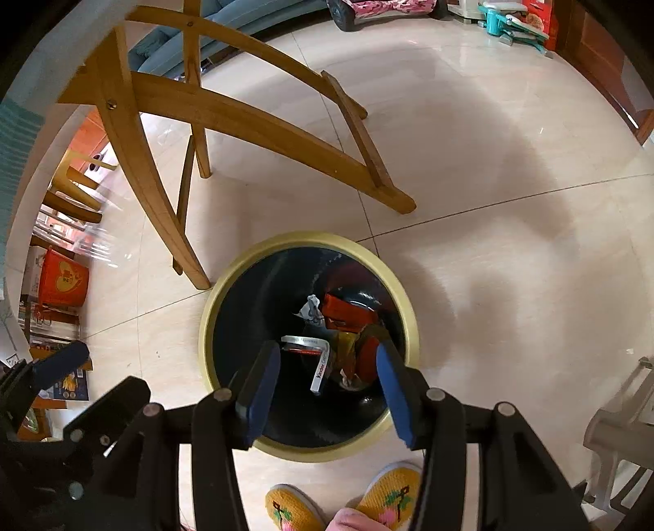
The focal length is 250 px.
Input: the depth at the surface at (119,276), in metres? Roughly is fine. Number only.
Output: 0.72
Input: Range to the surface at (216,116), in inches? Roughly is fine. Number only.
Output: 7
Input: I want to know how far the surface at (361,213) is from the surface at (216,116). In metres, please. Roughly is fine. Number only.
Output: 0.37
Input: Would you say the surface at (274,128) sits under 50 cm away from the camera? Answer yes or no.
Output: yes
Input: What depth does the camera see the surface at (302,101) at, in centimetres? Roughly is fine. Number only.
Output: 66
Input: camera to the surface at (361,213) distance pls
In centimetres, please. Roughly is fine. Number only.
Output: 51
